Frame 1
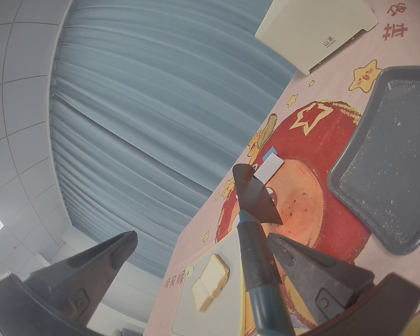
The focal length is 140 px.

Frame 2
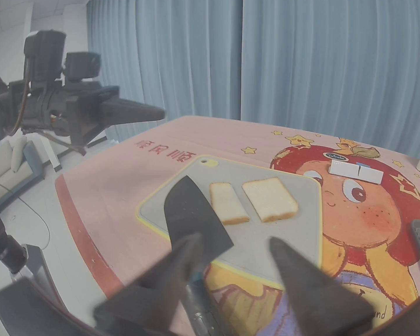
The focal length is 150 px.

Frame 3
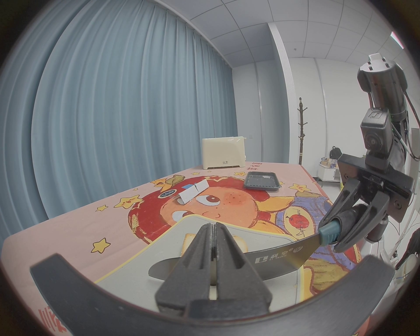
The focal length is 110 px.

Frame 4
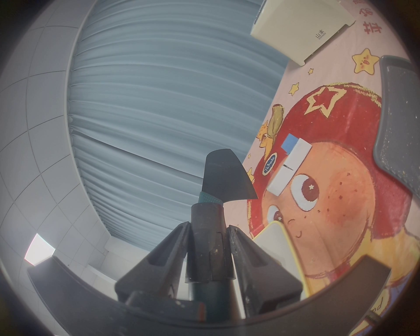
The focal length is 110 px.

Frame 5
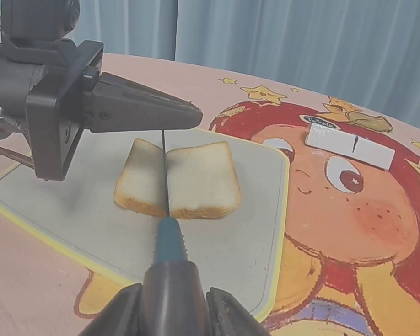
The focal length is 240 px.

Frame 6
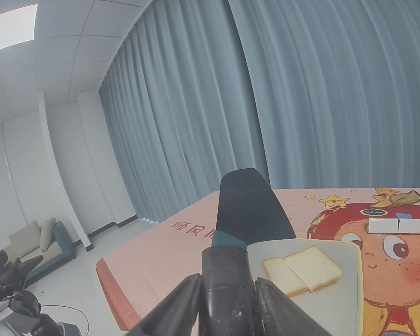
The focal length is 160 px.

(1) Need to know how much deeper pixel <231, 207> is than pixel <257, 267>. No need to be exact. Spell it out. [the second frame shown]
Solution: Six centimetres
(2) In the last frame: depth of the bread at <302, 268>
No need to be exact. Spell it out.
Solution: Eighteen centimetres
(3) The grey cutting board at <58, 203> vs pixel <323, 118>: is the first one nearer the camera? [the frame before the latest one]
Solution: Yep
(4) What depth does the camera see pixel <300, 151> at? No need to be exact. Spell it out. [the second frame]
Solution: Thirty-three centimetres
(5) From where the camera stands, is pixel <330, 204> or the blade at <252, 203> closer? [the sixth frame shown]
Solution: The blade at <252, 203>
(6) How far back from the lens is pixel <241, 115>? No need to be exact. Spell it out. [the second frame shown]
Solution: One hundred centimetres
